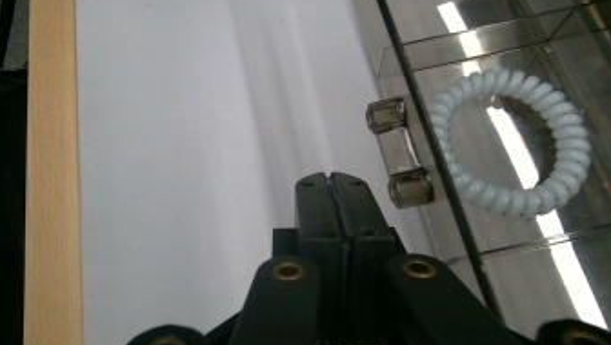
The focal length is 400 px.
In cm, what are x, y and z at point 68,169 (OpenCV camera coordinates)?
(-13.2, -0.2, 21.5)

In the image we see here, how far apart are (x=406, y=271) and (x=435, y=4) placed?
0.22m

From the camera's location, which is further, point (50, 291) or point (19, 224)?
point (19, 224)

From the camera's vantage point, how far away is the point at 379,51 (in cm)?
23.1

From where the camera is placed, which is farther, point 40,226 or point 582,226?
point 40,226

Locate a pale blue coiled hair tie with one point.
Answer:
(511, 142)

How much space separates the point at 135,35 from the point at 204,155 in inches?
3.47

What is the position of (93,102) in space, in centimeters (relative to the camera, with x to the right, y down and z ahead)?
(-11.5, -3.8, 21.0)

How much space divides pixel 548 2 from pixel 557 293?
0.437 feet

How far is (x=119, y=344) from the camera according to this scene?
6.69 inches

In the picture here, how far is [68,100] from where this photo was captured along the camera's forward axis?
9.06 inches

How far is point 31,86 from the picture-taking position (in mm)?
233

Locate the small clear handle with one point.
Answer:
(397, 153)

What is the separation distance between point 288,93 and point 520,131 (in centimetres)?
12.4

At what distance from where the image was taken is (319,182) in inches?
4.41

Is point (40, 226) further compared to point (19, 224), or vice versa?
point (19, 224)

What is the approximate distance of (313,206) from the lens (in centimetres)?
9.2

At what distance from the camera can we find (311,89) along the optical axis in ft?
0.72

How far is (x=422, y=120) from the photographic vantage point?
11.3 cm
